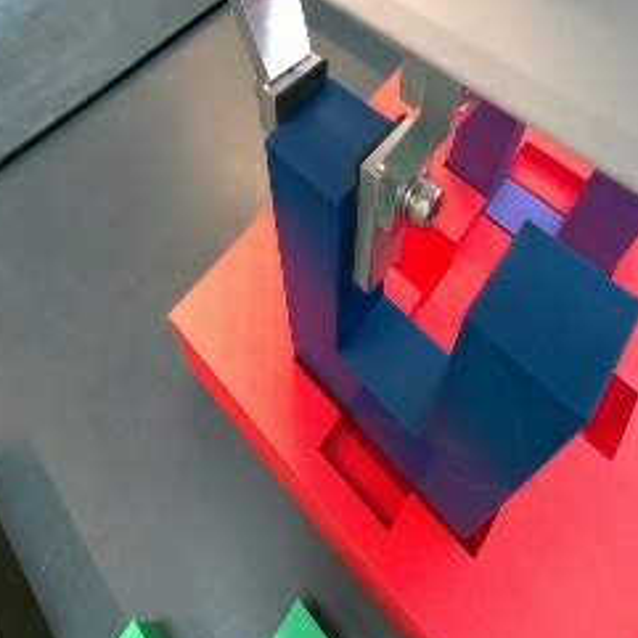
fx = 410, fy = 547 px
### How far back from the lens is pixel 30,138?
Estimated at 13 inches.

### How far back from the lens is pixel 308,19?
Estimated at 16 inches.

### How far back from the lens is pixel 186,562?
Estimated at 9 inches.

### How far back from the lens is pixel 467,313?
Estimated at 4 inches.

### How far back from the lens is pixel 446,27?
Estimated at 3 inches.

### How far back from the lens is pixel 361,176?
Estimated at 5 inches.

